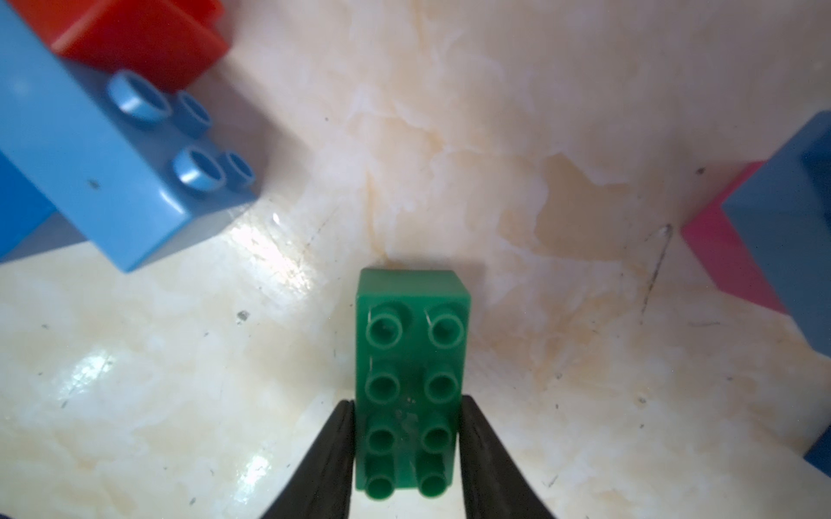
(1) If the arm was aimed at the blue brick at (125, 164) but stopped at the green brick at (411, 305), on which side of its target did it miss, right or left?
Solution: Right.
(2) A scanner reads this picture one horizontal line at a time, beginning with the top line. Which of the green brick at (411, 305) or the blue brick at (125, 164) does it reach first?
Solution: The blue brick.
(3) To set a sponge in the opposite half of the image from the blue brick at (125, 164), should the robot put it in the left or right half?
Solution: Right.
